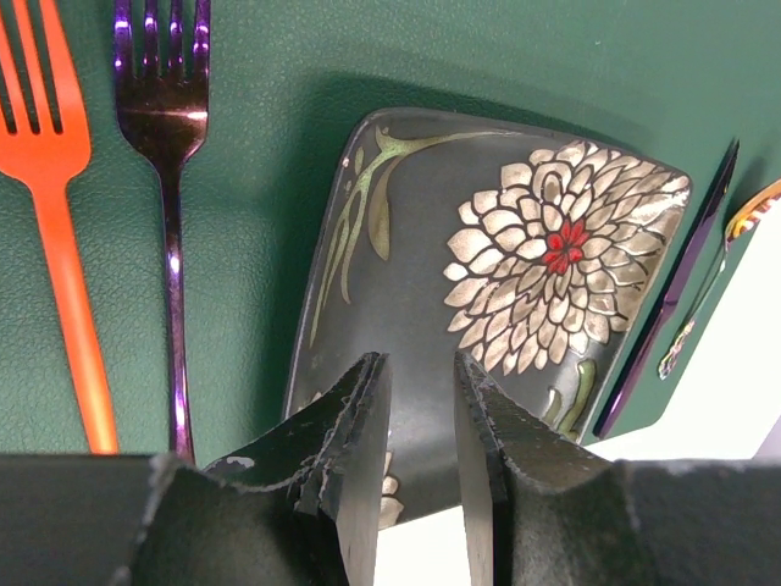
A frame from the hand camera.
Is the gripper currently to the right of the green placemat at x=664, y=76, so that it must move left? Reply YES or NO.

NO

Estimate the camera's range to the green placemat at x=664, y=76.

9.4 in

